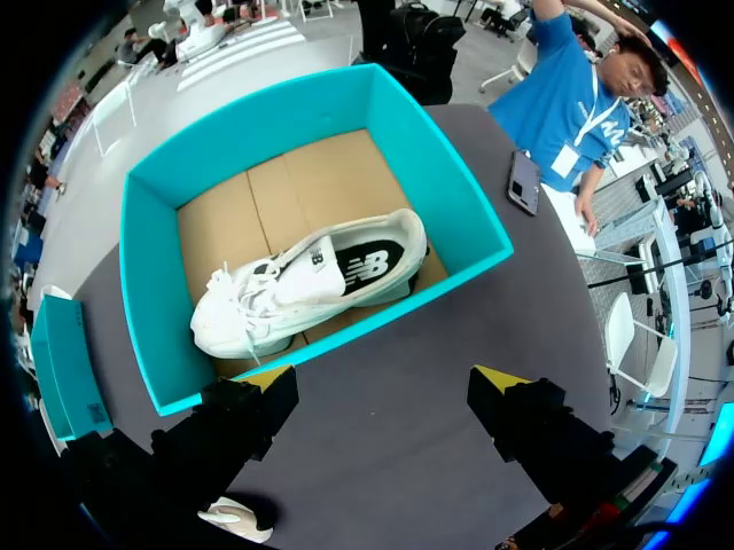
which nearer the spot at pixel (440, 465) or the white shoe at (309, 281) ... white shoe at (309, 281)
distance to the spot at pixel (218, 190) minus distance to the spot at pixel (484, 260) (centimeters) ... 10.2
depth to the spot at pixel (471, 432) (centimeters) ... 29.9
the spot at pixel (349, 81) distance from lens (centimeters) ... 23.9
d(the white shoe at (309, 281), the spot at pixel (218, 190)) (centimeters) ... 26.2
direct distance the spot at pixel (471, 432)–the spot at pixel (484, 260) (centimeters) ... 27.4
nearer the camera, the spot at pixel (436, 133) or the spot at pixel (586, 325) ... spot at pixel (436, 133)
